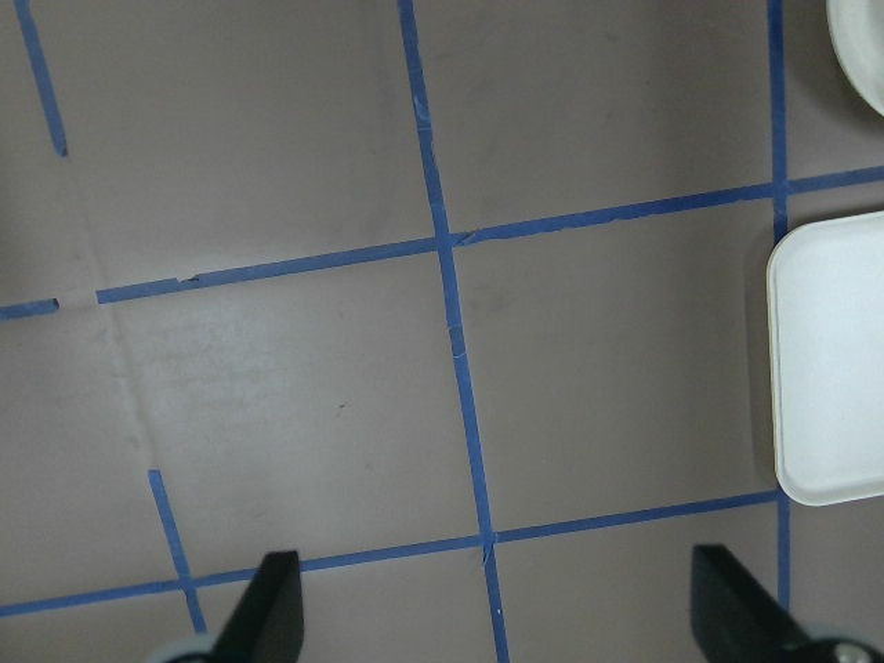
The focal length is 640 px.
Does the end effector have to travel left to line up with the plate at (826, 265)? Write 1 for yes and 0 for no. 0
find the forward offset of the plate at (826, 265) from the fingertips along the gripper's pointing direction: 31.1 cm
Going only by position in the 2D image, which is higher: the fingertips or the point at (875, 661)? the fingertips
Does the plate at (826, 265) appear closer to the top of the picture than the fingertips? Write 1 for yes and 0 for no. 1
